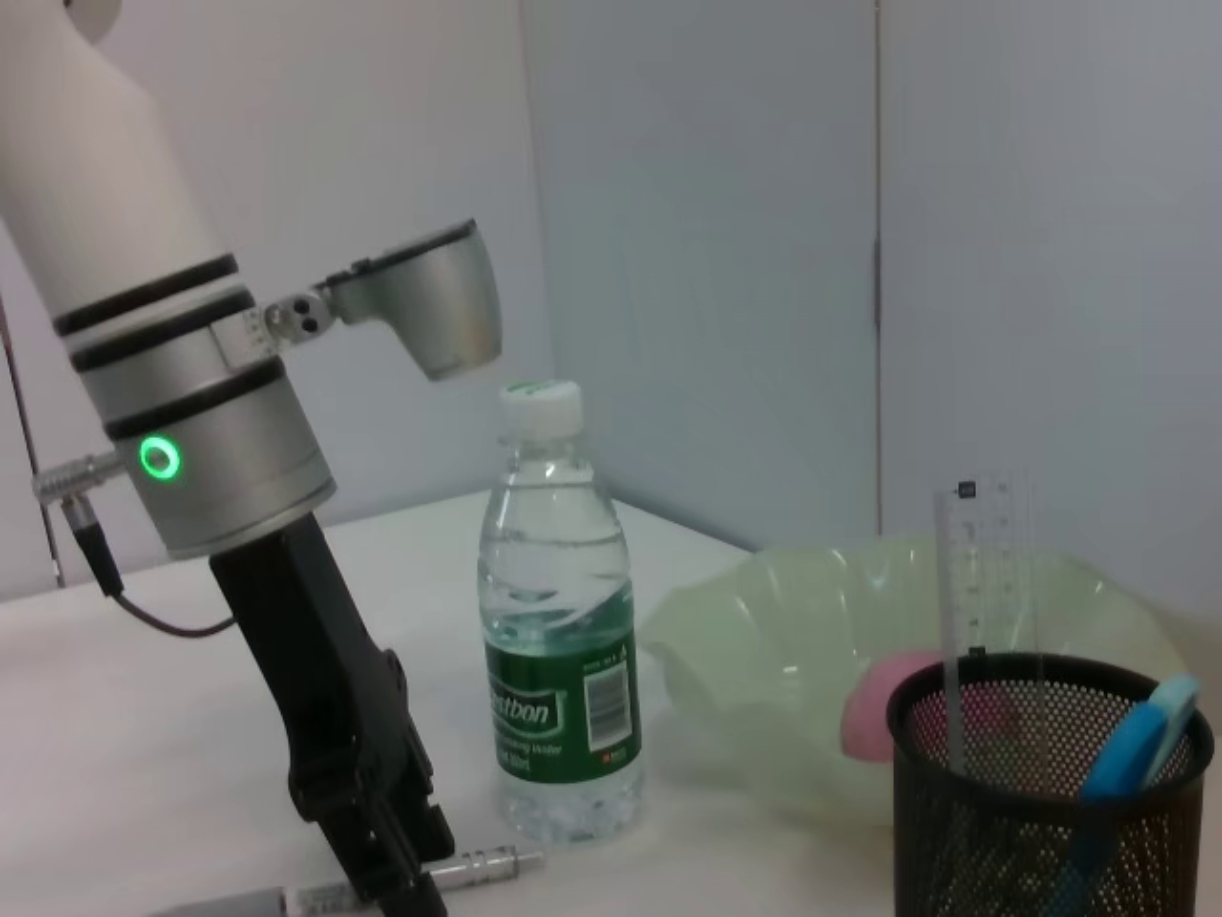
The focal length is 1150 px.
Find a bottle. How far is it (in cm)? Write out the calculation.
Location: (554, 549)
Edge pixels: (532, 385), (582, 839)
Size in pixels = √((582 − 532)² + (839 − 385)²) = 457 px
Actual size ≈ 17.7 cm
Distance from the camera = focal length × actual size / size in pixels = 1150 × 17.7 / 457 = 44.5 cm
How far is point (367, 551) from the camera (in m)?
0.817
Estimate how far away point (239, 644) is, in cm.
66.9
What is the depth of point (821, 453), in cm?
68.4
